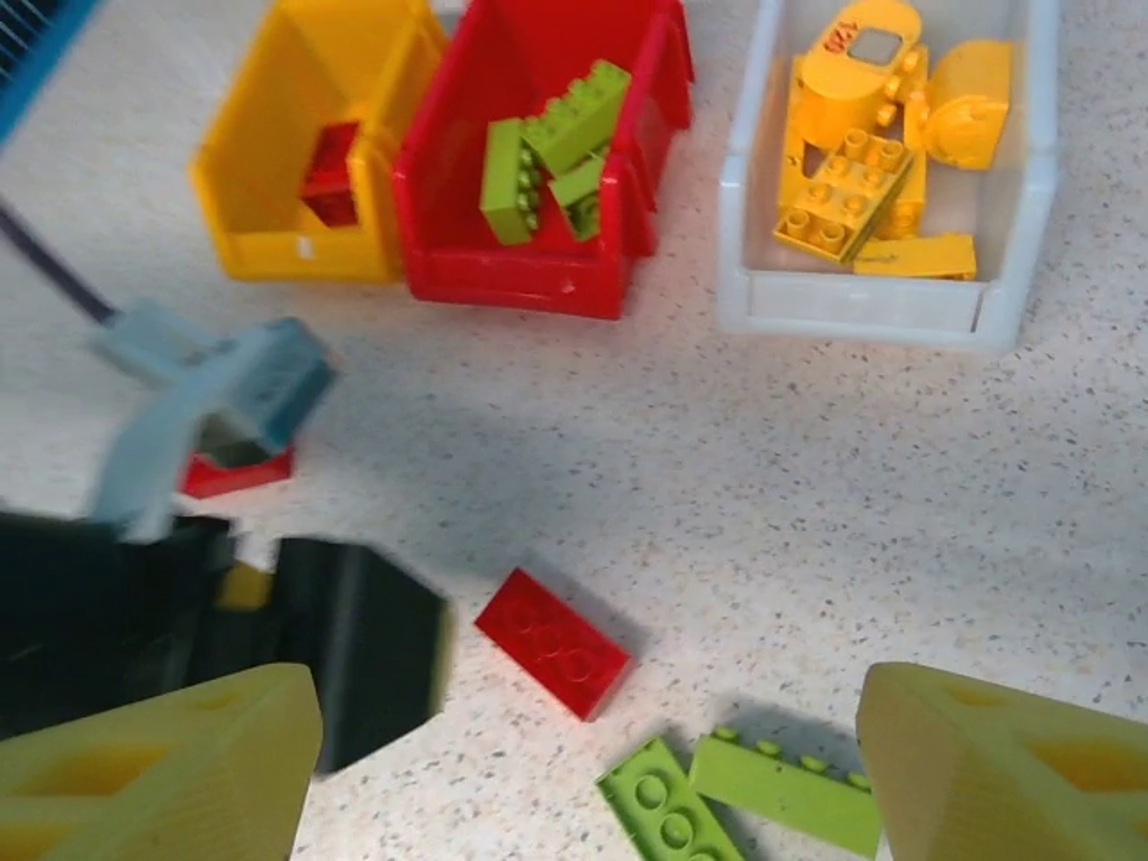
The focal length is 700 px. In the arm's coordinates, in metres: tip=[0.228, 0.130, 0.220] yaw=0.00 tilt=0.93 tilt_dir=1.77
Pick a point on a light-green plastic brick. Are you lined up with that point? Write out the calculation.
Light-green plastic brick: at (671, 826)
Where the gripper would land, going straight down: (719, 740)
Gap right in the image ≈ -0.023 m
Gap up in the image ≈ -0.029 m
Image right, in the arm's axes = (cos(yaw), sin(yaw)) = (cos(0.00), sin(0.00)) = (1.000, 0.000)
Image up, in the arm's axes = (-sin(yaw), cos(yaw)) = (0.000, 1.000)
Move = gap right × image right + gap up × image up = -0.023 × (1.000, 0.000) + (-0.029) × (0.000, 1.000) = (-0.023, -0.029) m
Goal = tip + move = (0.228, 0.130) + (-0.023, -0.029) = (0.205, 0.101) m
Length of the move = √((-0.023)² + (-0.029)²) = 0.037 m
Lined up (within 0.02 m)? 0.037 ≥ 0.02, so no
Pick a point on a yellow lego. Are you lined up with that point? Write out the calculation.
Yellow lego: at (834, 214)
Where the gripper would land, going straight down: (719, 740)
Gap right in the image ≈ 0.070 m
Gap up in the image ≈ 0.202 m
Image right, in the arm's axes = (cos(yaw), sin(yaw)) = (cos(0.00), sin(0.00)) = (1.000, 0.000)
Image up, in the arm's axes = (-sin(yaw), cos(yaw)) = (0.000, 1.000)
Move = gap right × image right + gap up × image up = 0.070 × (1.000, 0.000) + 0.202 × (0.000, 1.000) = (0.070, 0.202) m
Goal = tip + move = (0.228, 0.130) + (0.070, 0.202) = (0.298, 0.332) m
Length of the move = √(0.070² + 0.202²) = 0.214 m
Lined up (within 0.02 m)? 0.214 ≥ 0.02, so no
